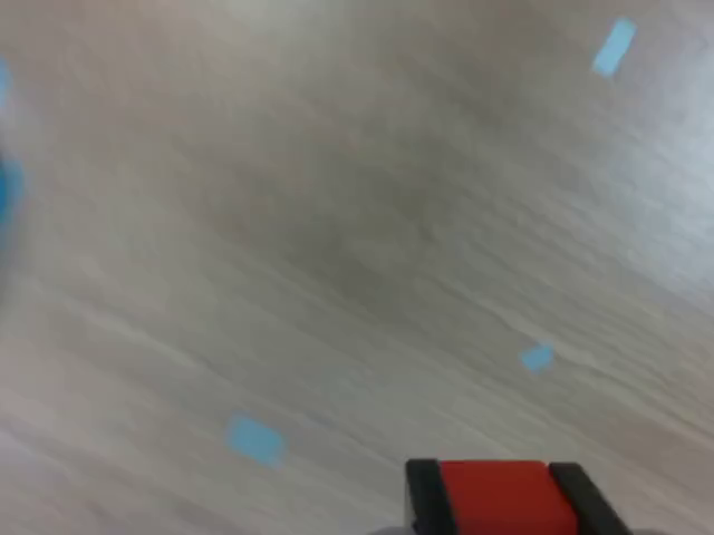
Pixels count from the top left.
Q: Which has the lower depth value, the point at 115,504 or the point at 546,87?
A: Going with the point at 546,87.
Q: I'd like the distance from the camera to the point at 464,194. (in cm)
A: Approximately 33.3cm.
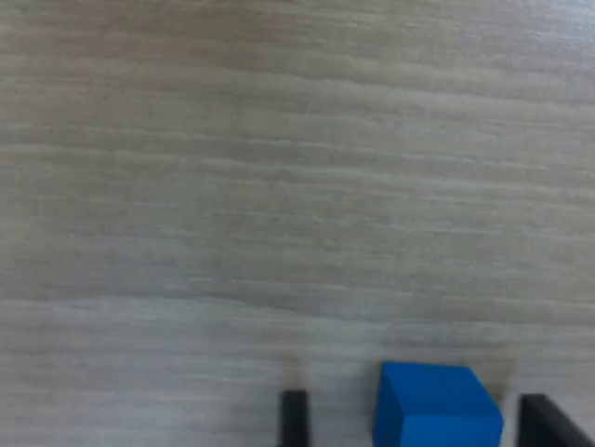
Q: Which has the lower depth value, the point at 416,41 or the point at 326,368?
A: Going with the point at 416,41.
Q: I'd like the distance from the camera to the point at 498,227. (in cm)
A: Approximately 15.0cm.
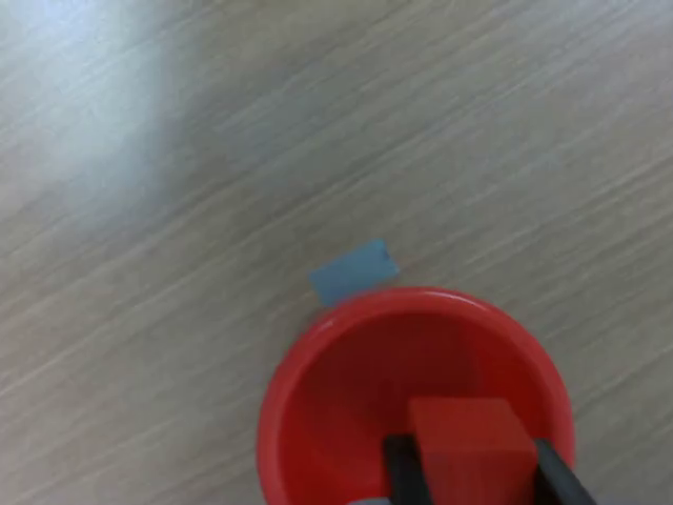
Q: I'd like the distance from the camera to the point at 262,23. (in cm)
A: Approximately 25.4cm.
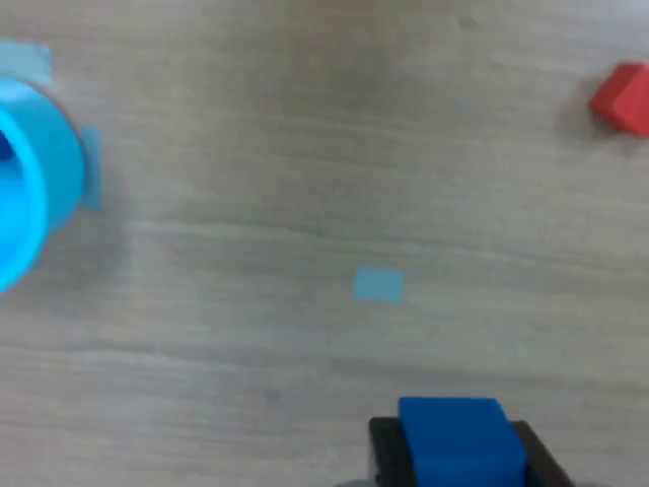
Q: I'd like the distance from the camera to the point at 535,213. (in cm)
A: Approximately 33.9cm.
